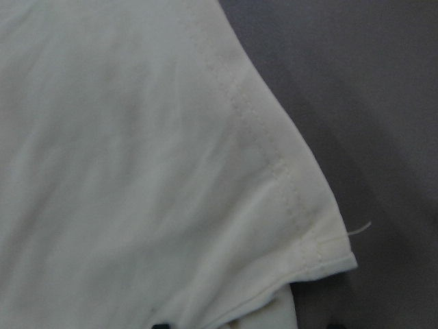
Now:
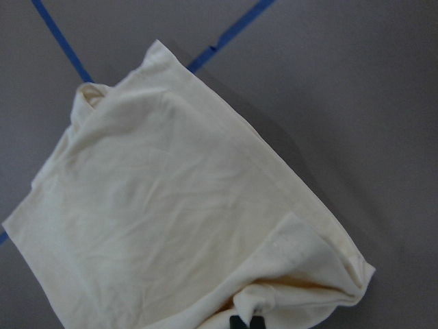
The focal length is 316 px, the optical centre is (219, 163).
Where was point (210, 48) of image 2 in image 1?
out of view
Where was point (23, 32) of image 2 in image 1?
out of view
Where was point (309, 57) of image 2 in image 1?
out of view
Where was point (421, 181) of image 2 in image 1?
out of view
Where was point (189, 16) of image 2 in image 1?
out of view
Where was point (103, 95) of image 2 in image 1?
out of view
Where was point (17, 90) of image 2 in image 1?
out of view
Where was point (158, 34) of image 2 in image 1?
out of view
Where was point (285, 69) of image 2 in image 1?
out of view
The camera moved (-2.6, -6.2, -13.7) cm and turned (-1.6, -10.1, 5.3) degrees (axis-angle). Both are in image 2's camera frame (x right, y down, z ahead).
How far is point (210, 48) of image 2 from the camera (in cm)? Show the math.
In image 1: out of view, so can't triangulate
Estimated depth ≈ 29.8 cm
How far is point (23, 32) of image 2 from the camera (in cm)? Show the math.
In image 1: out of view, so can't triangulate
Estimated depth ≈ 36.8 cm
